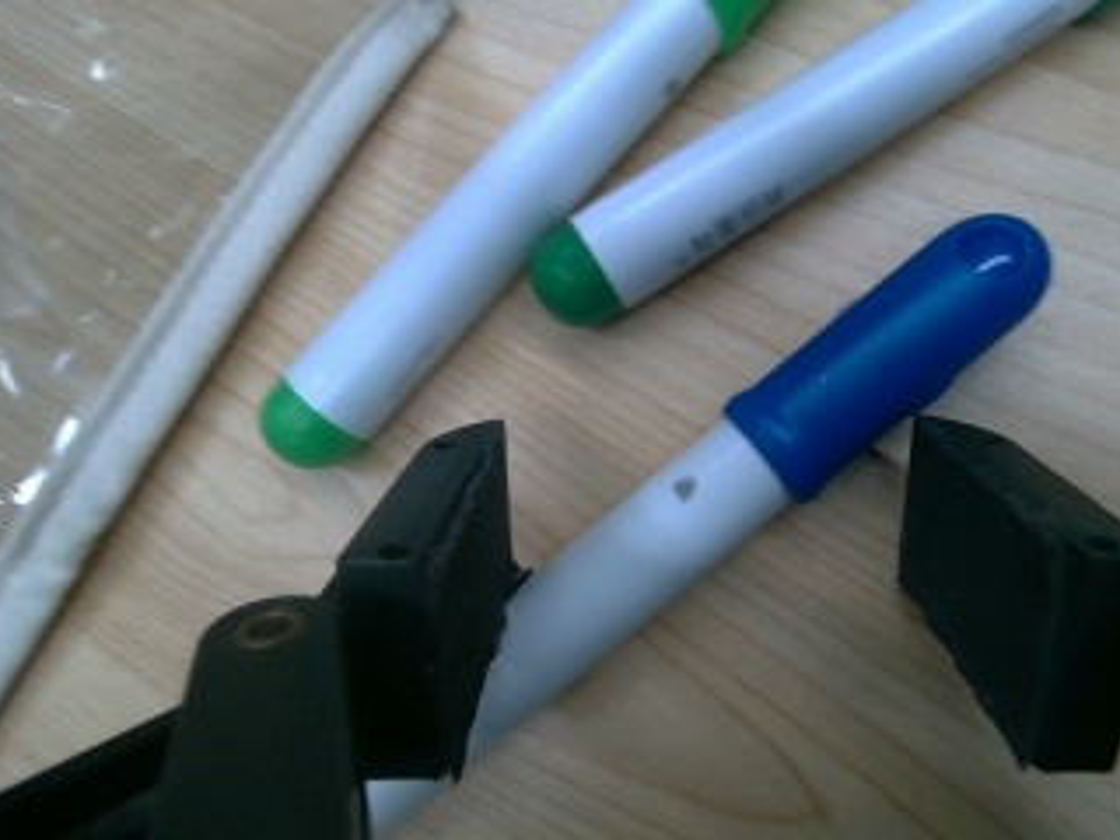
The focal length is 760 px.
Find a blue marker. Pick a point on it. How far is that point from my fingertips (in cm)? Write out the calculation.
Where the fingertips would meet: pixel (702, 464), depth ≈ 11.2 cm
Blue marker: pixel (873, 369), depth ≈ 9.9 cm
Ahead = object depth − fingertip depth = 9.9 − 11.2 = -1.3 cm
Right of the fingertips ≈ 2.1 cm
Down from the fingertips ≈ -1.3 cm
Total distance = √(ahead² + right² + down²) = √((-1.3)² + 2.1² + (-1.3)²) = 2.8 cm
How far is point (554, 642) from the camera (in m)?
0.100
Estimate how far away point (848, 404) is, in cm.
9.9
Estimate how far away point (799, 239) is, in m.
0.116
